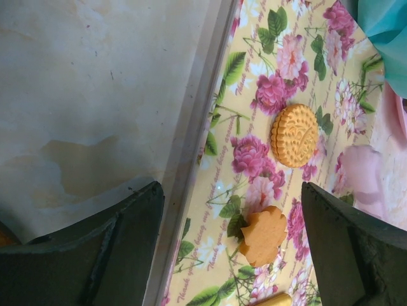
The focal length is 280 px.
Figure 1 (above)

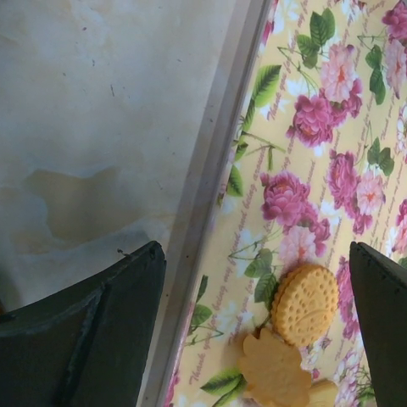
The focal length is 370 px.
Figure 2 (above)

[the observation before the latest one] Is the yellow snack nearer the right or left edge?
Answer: right
